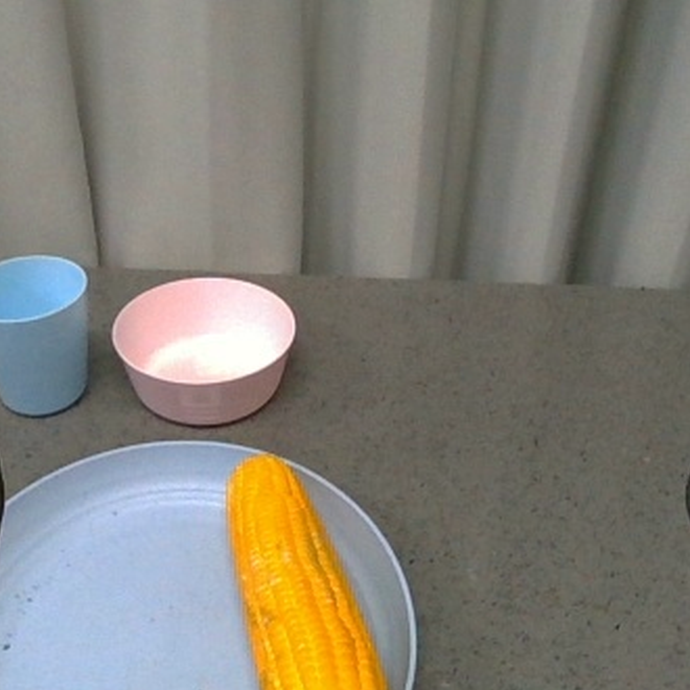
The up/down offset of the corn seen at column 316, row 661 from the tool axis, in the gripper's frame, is 230 mm down.
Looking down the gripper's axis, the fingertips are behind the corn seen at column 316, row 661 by 134 mm.
